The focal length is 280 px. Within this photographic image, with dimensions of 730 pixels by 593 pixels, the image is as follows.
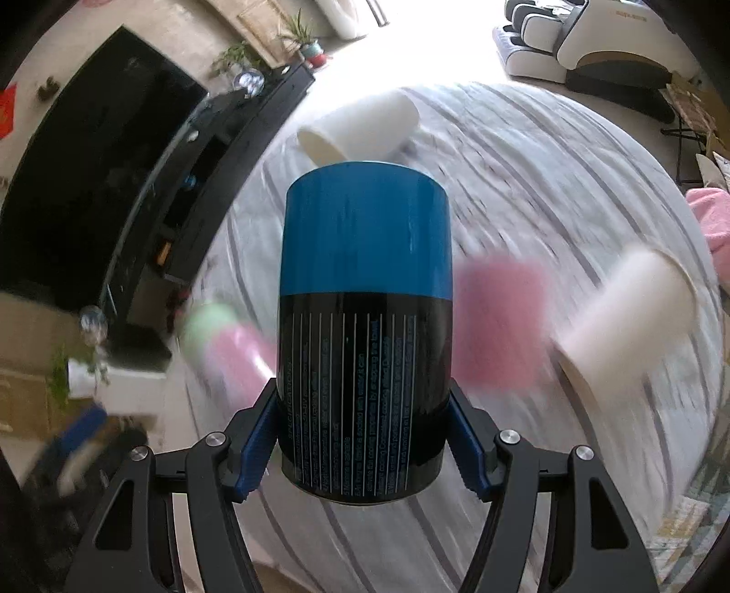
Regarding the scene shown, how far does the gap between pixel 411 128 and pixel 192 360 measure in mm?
244

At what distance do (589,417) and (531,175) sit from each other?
18.3cm

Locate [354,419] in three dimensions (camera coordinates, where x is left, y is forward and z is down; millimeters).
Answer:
(2, 79, 32)

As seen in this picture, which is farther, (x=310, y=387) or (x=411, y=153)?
(x=411, y=153)

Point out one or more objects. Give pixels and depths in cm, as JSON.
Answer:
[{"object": "pink cup", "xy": [500, 324], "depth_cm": 12.6}, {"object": "blue-and-black cup", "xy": [367, 319], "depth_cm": 8.0}]

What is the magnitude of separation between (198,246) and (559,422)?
5.232ft

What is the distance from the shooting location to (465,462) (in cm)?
7.5

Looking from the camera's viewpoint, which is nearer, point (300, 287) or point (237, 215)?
point (300, 287)

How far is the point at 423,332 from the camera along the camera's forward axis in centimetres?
8.5

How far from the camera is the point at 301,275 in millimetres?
87

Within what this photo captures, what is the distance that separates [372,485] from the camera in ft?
0.258

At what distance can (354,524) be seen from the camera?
0.560ft

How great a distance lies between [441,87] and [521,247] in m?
0.205

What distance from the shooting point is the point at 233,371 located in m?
0.161

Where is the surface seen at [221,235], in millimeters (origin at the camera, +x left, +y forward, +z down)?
(161, 288, -89)

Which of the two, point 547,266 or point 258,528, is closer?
point 547,266

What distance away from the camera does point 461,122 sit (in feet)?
0.669

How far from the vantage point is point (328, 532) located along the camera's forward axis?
0.576 feet
